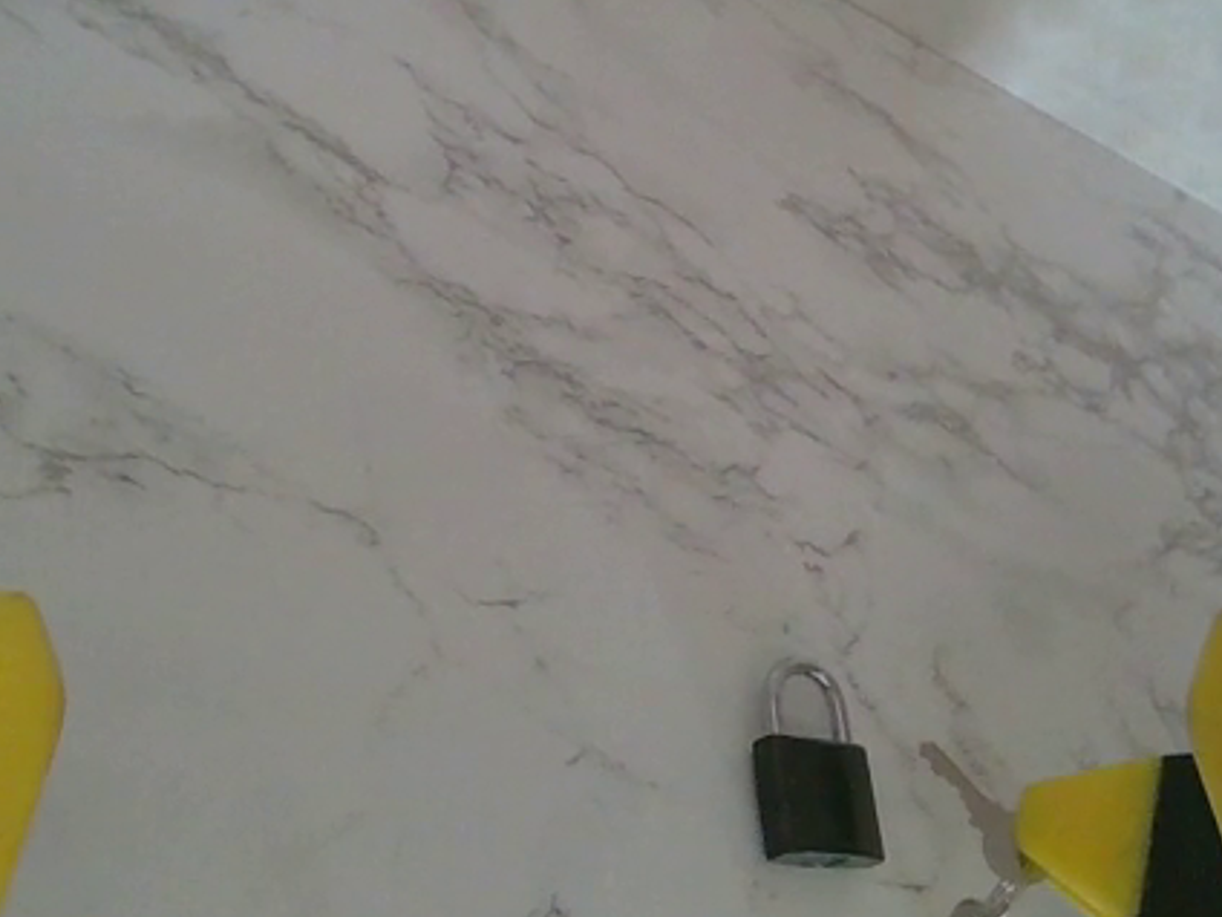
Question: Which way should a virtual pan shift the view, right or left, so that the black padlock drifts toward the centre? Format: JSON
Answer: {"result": "right"}

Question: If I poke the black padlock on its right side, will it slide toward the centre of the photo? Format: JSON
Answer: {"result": "yes"}

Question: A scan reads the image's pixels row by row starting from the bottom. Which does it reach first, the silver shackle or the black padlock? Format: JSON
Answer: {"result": "the black padlock"}

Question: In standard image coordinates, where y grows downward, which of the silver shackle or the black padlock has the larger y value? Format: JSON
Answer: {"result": "the black padlock"}

